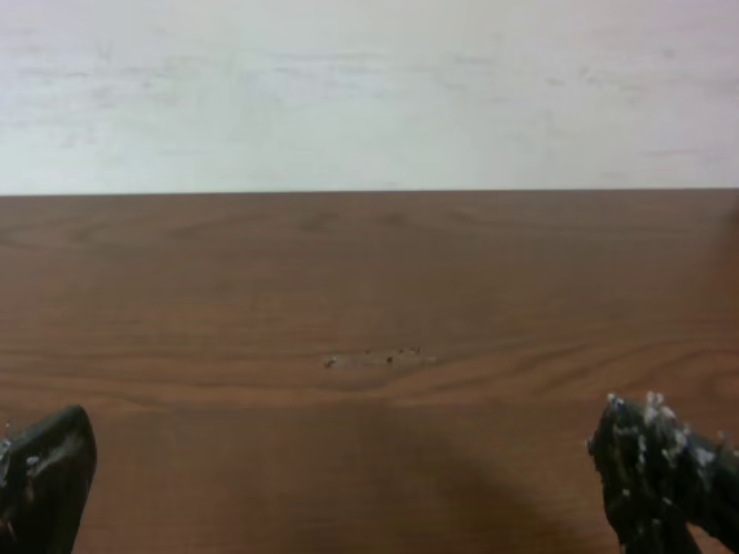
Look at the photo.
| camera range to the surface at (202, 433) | 11.7 in. |
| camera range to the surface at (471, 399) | 13.1 in. |
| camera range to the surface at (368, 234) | 20.5 in. |
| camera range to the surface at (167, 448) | 11.2 in. |
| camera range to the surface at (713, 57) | 22.8 in. |
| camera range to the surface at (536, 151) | 24.1 in. |
